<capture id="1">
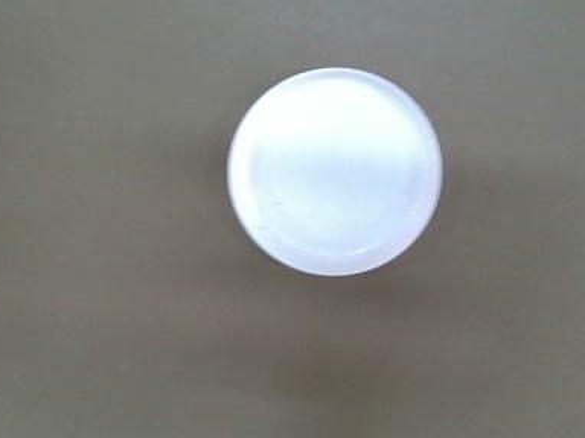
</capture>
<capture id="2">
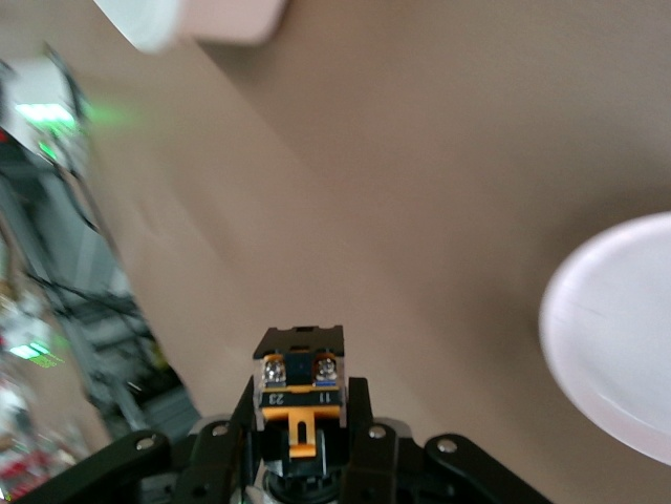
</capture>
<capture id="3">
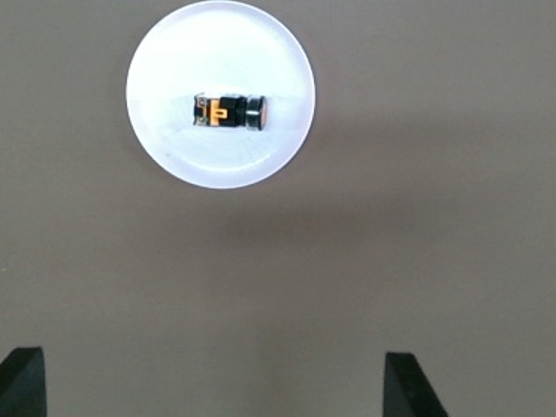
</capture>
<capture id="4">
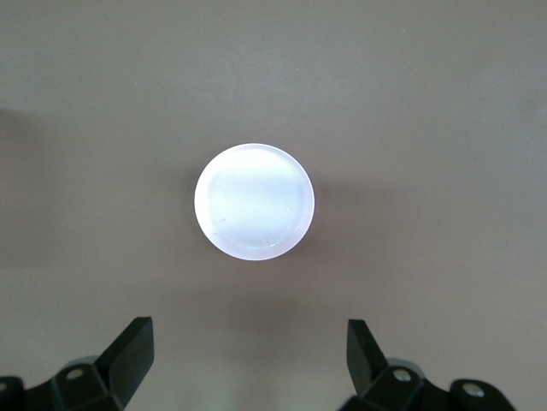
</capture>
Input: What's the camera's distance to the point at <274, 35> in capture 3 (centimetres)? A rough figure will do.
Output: About 54 cm.
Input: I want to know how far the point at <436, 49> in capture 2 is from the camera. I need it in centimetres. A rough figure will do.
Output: Around 35 cm.
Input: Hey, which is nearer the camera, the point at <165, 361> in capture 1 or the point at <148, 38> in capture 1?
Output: The nearer one is the point at <148, 38> in capture 1.
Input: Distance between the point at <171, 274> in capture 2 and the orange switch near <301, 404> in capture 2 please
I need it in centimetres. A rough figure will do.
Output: Roughly 69 cm.
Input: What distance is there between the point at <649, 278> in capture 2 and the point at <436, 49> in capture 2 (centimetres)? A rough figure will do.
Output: About 25 cm, straight-line.
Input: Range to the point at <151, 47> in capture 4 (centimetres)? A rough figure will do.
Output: Roughly 47 cm.
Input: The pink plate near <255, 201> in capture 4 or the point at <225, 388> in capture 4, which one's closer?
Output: Should be the pink plate near <255, 201> in capture 4.
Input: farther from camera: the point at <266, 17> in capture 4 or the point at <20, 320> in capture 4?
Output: Looks like the point at <20, 320> in capture 4.
